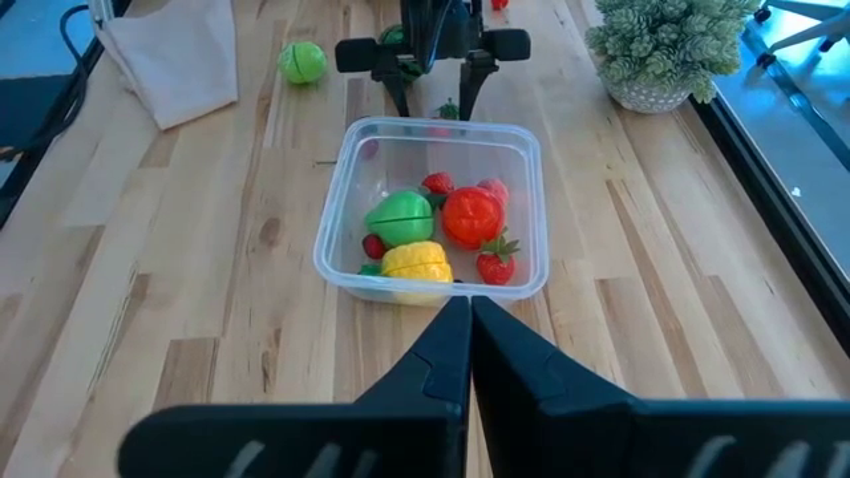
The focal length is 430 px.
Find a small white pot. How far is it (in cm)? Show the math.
Location: (644, 100)
Endpoints: (610, 93), (682, 103)
Span in the image = sqrt((682 - 610)^2 + (103 - 93)^2) = 73 px
True span: about 7.7 cm
Distance = focal length * true span / span in the image = 430 * 7.7 / 73 = 45.4 cm
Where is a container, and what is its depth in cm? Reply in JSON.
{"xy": [396, 150], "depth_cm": 40.6}
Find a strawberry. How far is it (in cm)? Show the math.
Location: (494, 263)
Endpoints: (486, 243), (512, 276)
Span in the image = sqrt((512 - 486)^2 + (276 - 243)^2) = 42 px
True span: about 3.6 cm
Distance = focal length * true span / span in the image = 430 * 3.6 / 42 = 36.9 cm
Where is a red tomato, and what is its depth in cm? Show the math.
Location: (473, 211)
Endpoints: (442, 218), (504, 218)
Span in the image = 504 - 442 = 62 px
True span: about 5.3 cm
Distance = focal length * true span / span in the image = 430 * 5.3 / 62 = 36.8 cm
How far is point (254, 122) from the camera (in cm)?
48.2
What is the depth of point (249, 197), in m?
0.42
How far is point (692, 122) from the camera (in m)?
0.49
